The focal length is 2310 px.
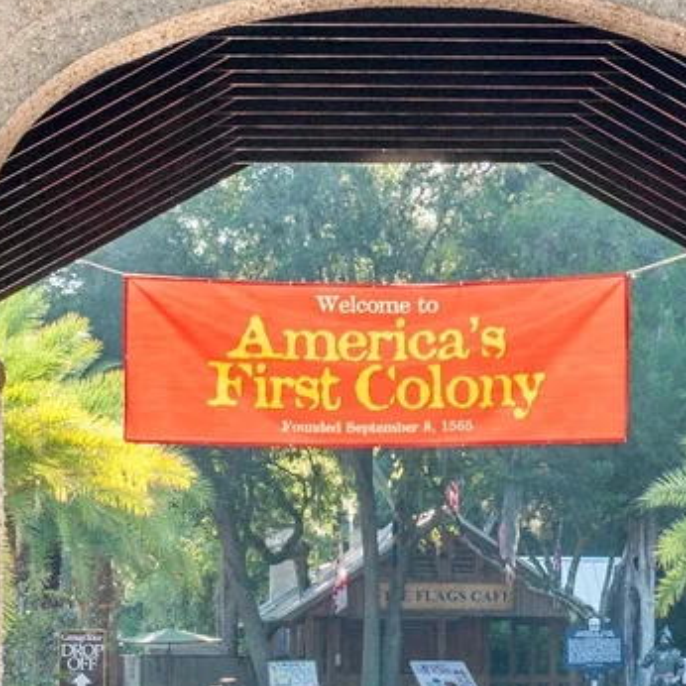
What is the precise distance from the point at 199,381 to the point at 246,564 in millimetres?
35743

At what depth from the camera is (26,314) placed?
94.3 ft

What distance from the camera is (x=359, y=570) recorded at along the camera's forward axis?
48095 millimetres

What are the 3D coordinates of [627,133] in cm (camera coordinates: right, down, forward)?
(177, -130, 1430)

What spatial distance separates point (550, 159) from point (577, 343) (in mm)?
1295

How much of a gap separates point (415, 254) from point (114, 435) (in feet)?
71.7

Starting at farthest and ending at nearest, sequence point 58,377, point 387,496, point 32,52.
point 387,496 → point 58,377 → point 32,52

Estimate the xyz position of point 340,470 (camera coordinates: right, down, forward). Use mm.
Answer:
(-60, 2750, 49861)

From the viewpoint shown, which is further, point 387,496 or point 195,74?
point 387,496

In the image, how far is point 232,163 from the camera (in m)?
15.6

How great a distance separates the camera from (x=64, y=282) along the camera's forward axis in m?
52.9

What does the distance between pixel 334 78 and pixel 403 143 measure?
151cm

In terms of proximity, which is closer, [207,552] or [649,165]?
[649,165]

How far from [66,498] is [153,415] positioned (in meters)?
13.5

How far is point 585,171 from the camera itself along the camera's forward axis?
15783mm

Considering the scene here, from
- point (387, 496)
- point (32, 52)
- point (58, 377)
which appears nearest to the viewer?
point (32, 52)

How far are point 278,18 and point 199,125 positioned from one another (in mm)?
2342

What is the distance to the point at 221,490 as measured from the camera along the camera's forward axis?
48673 mm

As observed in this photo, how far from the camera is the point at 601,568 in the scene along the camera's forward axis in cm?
5721

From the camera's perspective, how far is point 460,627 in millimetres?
48502

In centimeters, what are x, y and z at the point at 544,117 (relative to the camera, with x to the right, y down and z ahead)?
(129, -144, 1475)

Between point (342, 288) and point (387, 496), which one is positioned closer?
point (342, 288)

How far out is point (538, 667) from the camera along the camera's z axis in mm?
48881
